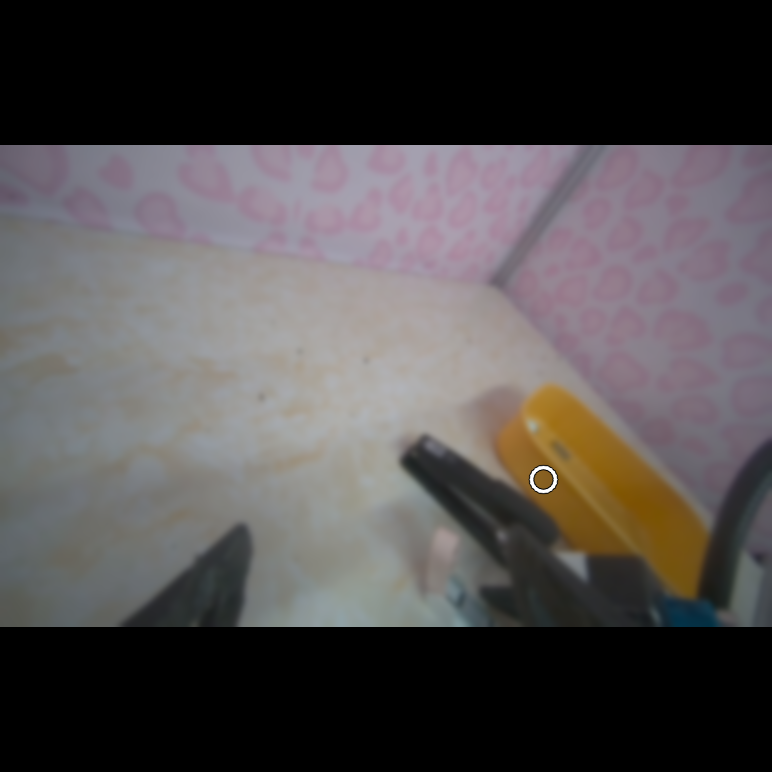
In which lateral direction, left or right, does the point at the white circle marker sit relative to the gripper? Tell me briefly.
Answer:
Right!
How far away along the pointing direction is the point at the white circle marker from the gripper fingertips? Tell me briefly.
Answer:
Something like 6.6 inches.
